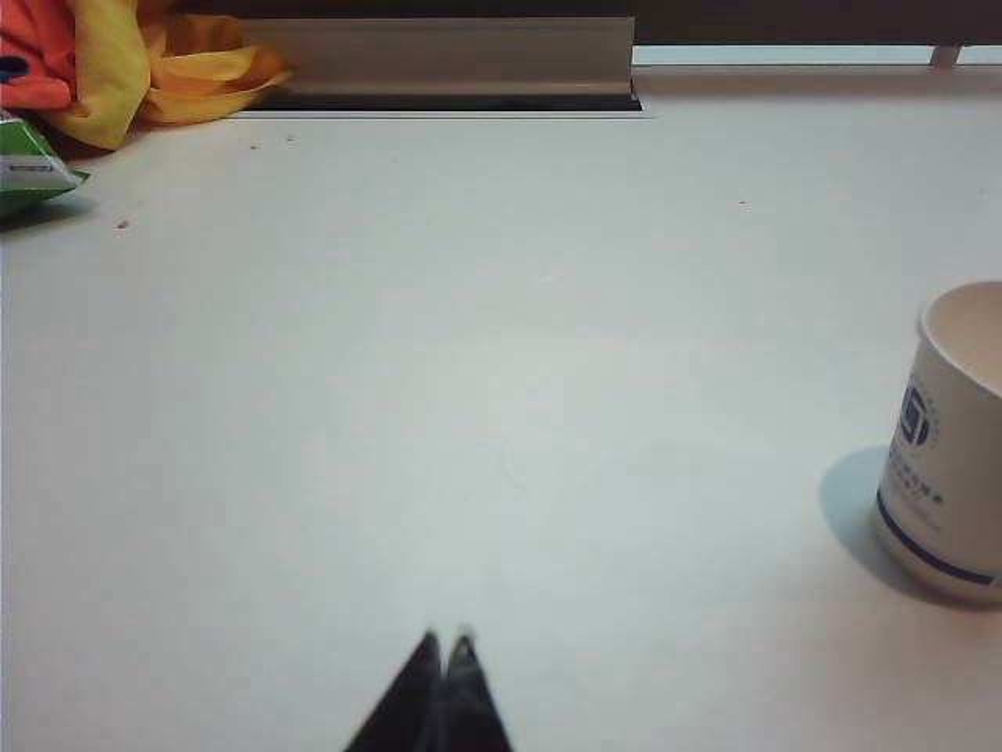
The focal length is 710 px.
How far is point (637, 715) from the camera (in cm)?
20.6
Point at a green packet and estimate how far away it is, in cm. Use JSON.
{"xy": [28, 171], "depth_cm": 45.1}
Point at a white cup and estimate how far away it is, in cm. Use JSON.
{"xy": [951, 447], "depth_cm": 20.6}
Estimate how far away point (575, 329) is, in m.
0.36
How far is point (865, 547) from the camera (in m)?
0.25
